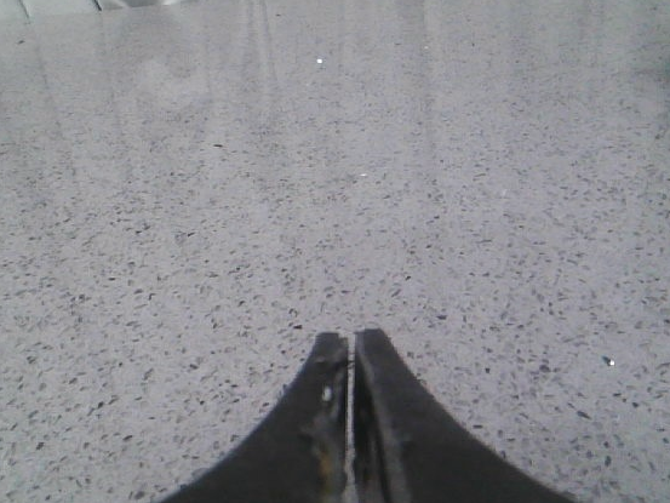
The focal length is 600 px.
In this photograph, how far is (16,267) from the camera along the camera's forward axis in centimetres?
24.0

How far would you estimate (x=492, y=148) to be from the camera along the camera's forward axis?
0.924 ft

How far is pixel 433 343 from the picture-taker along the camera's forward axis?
18.5 centimetres

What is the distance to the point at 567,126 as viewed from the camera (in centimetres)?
29.1

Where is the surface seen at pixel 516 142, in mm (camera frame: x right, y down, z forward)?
(87, -52, 284)

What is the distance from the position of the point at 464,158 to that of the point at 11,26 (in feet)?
1.587

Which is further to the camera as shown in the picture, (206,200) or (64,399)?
(206,200)

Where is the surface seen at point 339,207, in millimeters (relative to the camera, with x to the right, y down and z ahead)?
(2, -19, 252)

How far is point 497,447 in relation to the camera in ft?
0.506

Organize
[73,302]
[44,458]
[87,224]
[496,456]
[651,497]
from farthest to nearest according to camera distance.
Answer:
[87,224] → [73,302] → [44,458] → [651,497] → [496,456]

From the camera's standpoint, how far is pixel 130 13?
1.823 feet

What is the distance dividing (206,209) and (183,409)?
0.109 m

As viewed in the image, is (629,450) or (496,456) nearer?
(496,456)

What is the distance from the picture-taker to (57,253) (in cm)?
24.4

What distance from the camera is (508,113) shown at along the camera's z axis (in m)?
0.310

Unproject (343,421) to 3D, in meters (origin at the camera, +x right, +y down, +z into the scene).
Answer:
(0.001, 0.025, 0.088)

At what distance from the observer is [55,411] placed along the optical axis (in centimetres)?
17.8

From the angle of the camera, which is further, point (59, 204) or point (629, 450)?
point (59, 204)

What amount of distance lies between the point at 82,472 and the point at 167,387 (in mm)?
31

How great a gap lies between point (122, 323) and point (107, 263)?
0.039 m

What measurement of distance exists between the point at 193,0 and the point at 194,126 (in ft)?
0.990

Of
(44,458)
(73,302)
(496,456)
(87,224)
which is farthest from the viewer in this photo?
(87,224)

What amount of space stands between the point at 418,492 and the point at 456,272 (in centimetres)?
15.5
